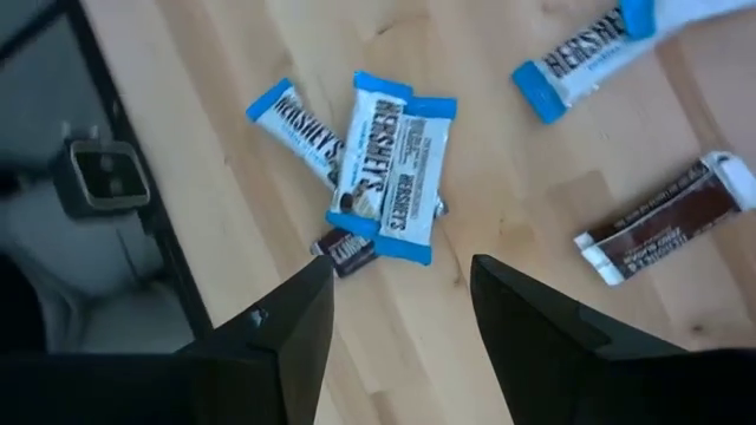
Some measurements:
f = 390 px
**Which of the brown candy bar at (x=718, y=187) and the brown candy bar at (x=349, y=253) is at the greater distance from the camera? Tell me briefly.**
It would be the brown candy bar at (x=349, y=253).

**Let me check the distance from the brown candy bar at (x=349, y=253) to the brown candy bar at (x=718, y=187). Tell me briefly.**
approx 18.7 centimeters

